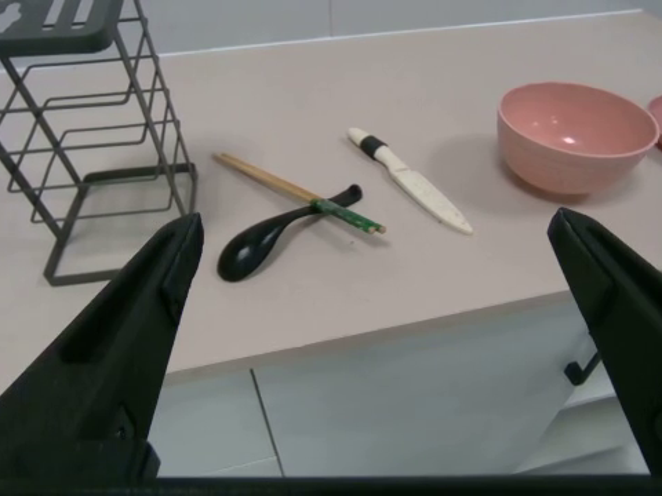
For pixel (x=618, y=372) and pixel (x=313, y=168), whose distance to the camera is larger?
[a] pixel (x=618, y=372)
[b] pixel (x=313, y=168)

b

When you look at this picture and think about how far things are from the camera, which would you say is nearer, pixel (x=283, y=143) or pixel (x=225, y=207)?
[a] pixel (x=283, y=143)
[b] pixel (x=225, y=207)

b

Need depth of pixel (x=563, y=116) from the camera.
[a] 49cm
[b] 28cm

a

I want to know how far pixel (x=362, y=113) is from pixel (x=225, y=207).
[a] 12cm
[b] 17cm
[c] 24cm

c

